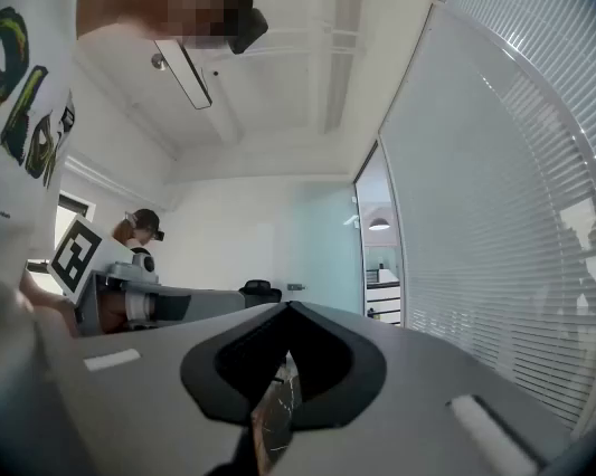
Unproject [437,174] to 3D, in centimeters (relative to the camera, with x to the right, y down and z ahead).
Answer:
(74.0, -31.4, 70.4)

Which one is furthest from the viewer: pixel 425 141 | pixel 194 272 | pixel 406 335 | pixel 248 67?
pixel 194 272

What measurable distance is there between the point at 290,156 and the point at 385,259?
3299 millimetres

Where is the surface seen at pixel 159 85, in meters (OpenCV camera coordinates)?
(-1.857, -1.983, 1.298)

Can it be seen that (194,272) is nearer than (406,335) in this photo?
No

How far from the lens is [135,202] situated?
78.25 inches

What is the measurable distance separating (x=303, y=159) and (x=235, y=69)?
156.5 cm

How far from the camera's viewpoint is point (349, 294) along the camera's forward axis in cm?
200.7

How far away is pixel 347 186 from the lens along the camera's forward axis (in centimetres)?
221.5

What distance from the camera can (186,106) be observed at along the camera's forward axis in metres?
1.75

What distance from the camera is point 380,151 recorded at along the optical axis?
128.8cm

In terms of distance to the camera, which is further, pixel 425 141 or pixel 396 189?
pixel 396 189

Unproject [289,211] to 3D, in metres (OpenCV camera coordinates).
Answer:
(-0.118, -0.347, 2.202)

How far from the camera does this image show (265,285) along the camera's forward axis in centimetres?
197.0

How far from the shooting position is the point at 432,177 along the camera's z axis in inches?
29.59

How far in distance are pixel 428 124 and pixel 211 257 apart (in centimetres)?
260.8

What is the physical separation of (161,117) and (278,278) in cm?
306.0

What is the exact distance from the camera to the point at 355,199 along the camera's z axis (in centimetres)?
217.6

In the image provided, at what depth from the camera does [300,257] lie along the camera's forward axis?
2.11 meters

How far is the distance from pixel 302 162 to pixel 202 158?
1765 millimetres

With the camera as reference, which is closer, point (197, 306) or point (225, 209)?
point (197, 306)

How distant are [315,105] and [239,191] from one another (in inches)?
65.23

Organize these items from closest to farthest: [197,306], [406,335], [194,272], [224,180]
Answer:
[406,335]
[197,306]
[194,272]
[224,180]
